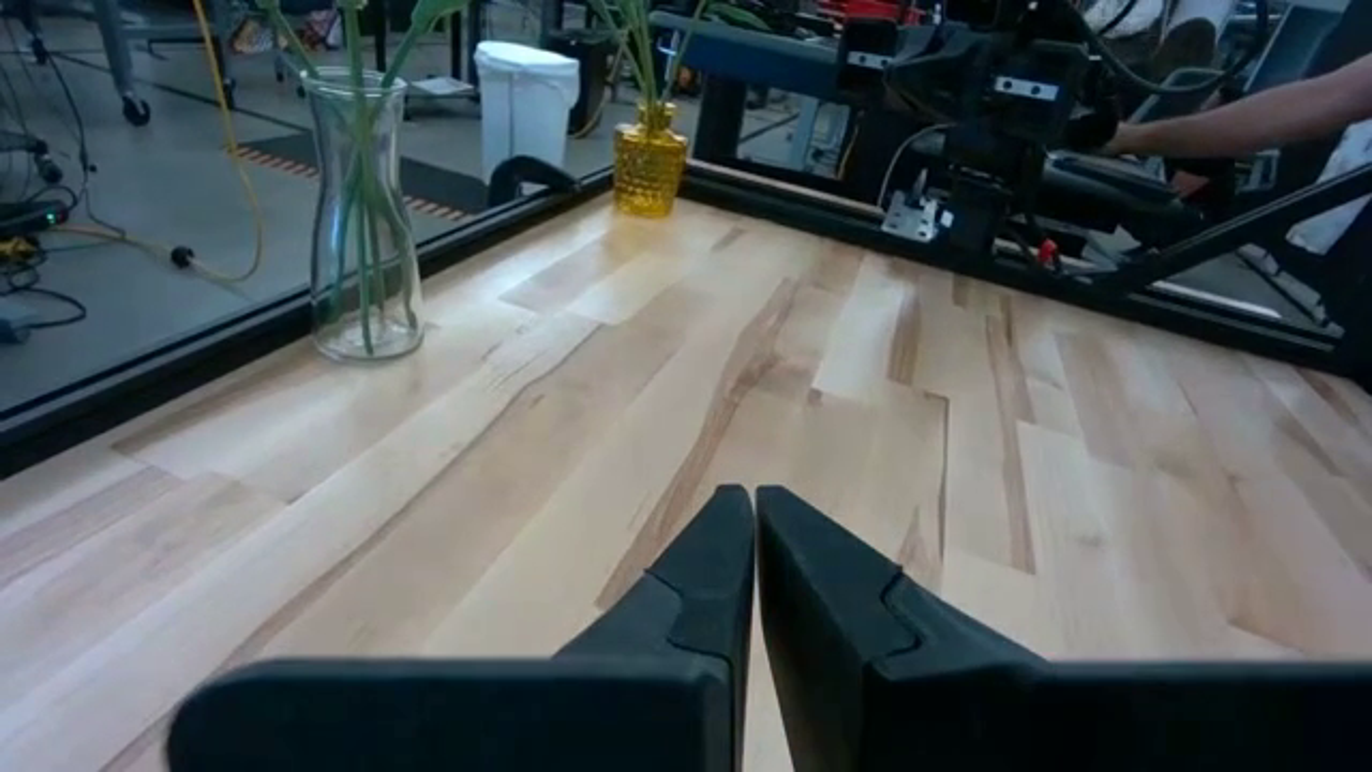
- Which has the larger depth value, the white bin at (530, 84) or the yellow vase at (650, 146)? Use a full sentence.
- Comparing the white bin at (530, 84) with the yellow vase at (650, 146), the object at greater depth is the white bin.
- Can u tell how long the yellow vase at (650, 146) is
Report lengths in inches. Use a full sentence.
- At full length, the yellow vase at (650, 146) measures close to 4 inches.
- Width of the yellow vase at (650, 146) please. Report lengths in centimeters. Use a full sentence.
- The yellow vase at (650, 146) has a width of 7 centimeters.
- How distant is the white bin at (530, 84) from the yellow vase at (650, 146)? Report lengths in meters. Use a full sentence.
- The vector from the yellow vase at (650, 146) to the white bin at (530, 84) has a length of 2.75 meters.
